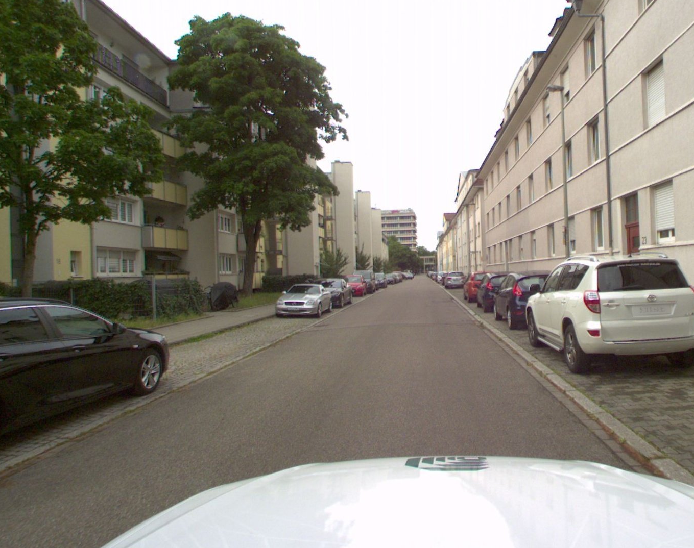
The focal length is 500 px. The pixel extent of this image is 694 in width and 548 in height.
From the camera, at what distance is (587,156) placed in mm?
16339

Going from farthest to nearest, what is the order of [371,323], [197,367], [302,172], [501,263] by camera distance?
[501,263] → [302,172] → [371,323] → [197,367]

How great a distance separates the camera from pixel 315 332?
47.4ft

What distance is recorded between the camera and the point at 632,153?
12.5 metres

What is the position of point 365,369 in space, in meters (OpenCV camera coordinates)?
(0.33, 1.49, 7.89)

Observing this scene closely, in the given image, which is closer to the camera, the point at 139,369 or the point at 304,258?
the point at 139,369

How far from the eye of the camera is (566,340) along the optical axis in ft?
22.8

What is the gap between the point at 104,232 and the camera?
2706cm

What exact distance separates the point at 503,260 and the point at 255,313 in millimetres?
20704

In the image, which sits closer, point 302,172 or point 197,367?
point 197,367

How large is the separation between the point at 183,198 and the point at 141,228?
403 centimetres

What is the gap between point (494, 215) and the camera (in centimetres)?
3963

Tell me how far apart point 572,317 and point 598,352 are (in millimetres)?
698

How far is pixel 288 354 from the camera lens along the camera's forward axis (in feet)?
34.5

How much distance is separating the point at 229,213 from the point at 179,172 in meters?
4.32

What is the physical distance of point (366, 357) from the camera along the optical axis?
29.7 ft

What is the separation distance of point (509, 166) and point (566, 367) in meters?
26.8

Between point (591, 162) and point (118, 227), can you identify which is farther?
point (118, 227)

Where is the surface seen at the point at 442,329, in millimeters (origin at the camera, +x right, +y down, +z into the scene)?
(2582, 1466, 13026)

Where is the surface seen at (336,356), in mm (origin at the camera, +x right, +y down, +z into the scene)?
(-152, 1558, 9625)

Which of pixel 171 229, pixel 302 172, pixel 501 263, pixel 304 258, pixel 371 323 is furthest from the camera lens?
pixel 304 258

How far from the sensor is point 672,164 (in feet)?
34.1

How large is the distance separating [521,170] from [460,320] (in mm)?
16194
